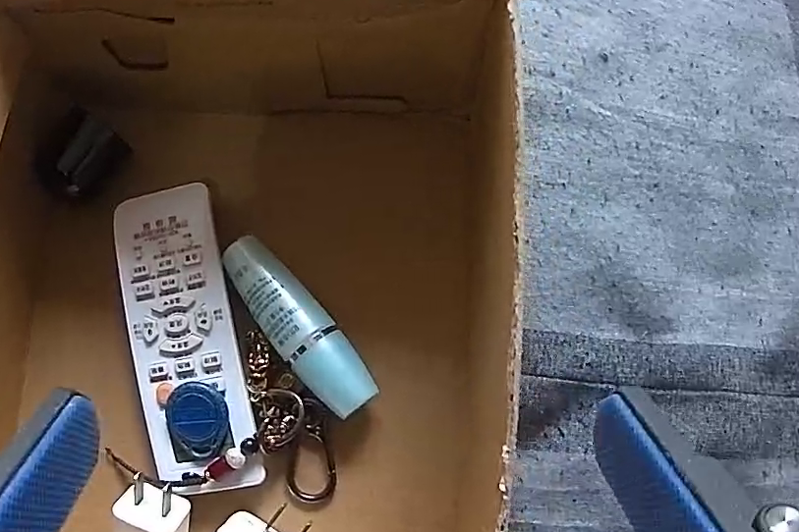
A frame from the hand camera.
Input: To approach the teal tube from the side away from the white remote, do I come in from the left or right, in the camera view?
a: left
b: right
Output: b
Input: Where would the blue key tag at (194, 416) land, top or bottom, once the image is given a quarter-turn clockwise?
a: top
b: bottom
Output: a
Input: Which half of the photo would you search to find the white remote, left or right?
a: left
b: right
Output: a
